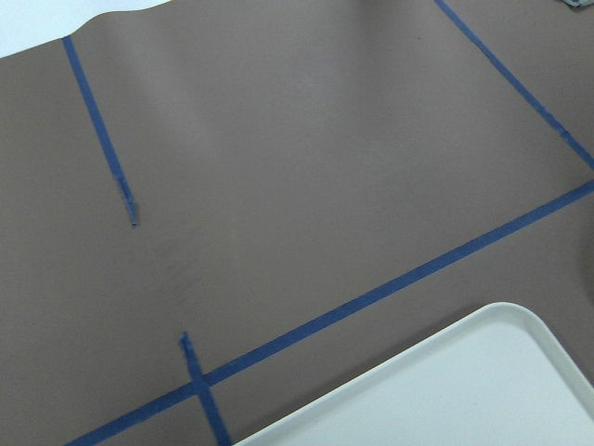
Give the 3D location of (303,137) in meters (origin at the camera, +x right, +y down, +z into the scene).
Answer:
(0.006, -0.087, 0.423)

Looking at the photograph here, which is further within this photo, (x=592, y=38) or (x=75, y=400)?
(x=592, y=38)

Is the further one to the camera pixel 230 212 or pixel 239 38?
pixel 239 38

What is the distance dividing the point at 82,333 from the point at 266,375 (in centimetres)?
15.2

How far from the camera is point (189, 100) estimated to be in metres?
0.443

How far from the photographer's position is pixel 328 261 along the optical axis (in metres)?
0.369

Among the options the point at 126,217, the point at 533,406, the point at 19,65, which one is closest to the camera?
the point at 533,406

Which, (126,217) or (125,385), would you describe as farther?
(126,217)

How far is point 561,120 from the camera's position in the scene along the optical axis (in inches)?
16.83

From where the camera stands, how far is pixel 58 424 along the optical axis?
0.318 metres

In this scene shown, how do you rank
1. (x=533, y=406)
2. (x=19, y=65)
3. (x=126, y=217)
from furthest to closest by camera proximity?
(x=19, y=65) > (x=126, y=217) > (x=533, y=406)

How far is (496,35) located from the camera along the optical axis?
476mm

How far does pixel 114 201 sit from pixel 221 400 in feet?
0.663

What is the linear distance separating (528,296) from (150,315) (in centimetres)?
30.9

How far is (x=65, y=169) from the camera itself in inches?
16.13

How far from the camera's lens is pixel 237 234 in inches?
14.97

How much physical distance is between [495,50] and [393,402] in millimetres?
381

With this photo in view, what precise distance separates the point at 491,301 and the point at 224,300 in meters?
0.219

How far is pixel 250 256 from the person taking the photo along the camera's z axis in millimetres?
371

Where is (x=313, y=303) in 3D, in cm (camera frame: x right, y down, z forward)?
(1.3, 6.4, 35.4)

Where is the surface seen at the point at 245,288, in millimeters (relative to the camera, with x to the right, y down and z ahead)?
(-43, 52, 359)

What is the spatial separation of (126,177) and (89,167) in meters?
0.039

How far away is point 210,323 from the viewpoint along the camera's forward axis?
347 mm
